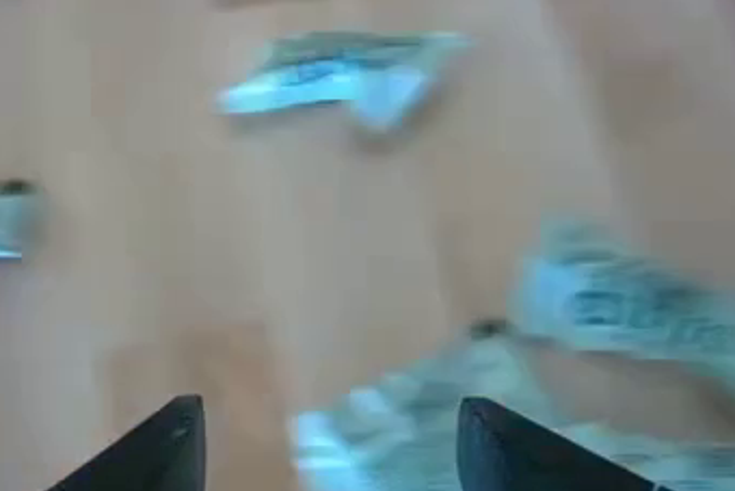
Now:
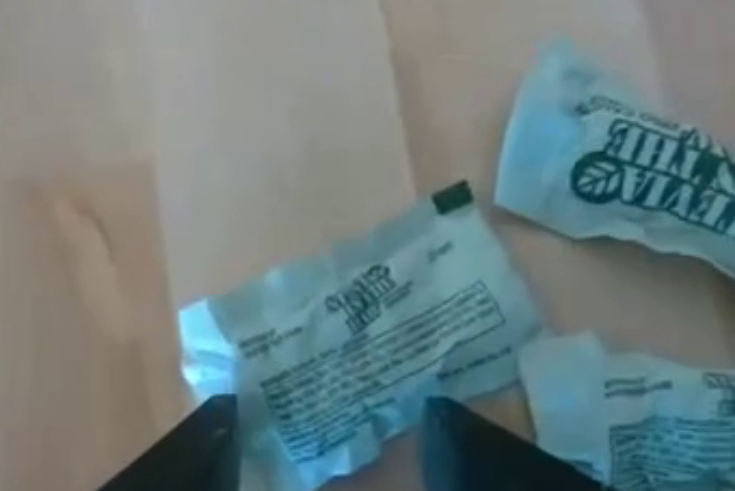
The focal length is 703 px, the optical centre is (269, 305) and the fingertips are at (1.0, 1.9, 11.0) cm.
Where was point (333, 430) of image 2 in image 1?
out of view
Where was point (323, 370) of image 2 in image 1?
[399, 457]
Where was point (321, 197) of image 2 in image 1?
[392, 334]
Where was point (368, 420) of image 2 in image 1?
out of view
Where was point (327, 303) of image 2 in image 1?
[402, 409]
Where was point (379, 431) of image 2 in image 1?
out of view
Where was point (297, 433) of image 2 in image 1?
out of view
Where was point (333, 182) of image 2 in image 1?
[400, 323]
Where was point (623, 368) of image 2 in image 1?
[625, 446]
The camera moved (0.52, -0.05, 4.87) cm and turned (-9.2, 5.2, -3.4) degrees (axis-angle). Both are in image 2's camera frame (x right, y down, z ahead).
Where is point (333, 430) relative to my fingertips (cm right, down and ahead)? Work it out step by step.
In image 1: out of view, so can't triangulate
Depth by eye: about 10.4 cm
Right of the camera = (x - centre x) * depth / focal length = (333 - 269) * 10.4 / 703 = 0.9 cm
Down from the camera = (y - centre y) * depth / focal length = (430 - 305) * 10.4 / 703 = 1.8 cm
From the fingertips = (right, down, depth) - fingertips = (0.9, 1.8, 10.4) - (1.0, 1.9, 11.0) = (-0.1, -0.1, -0.6) cm
Would closing now pinch that exact spot? yes
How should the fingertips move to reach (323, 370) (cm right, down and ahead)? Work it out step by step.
In image 1: (399, 457)
Lens distortion: small
Without the rotation = (399, 457) rotated by (9.2, -5.2, 3.4) degrees = (326, 346)
Disparity in y = 346 - 370 = -24 px
Pixels from centre = 346 - 305 = 41 px
Depth = (focal length * move down - pixels from centre * move ahead) / disparity = (703 * (-0.05) - 41 * 4.87) / (-24) = (-35.15 - 199.67) / (-24) = -234.82 / (-24) = 9.8 cm
Right of the camera = (x - centre x) * depth / focal length = (323 - 269) * 9.8 / 703 = 0.8 cm
Down from the camera = (y - centre y) * depth / focal length = (370 - 305) * 9.8 / 703 = 0.9 cm
From the fingertips = (right, down, depth) - fingertips = (0.8, 0.9, 9.8) - (1.0, 1.9, 11.0) = (-0.2, -1.0, -1.2) cm
Would closing now pinch that exact spot? maybe
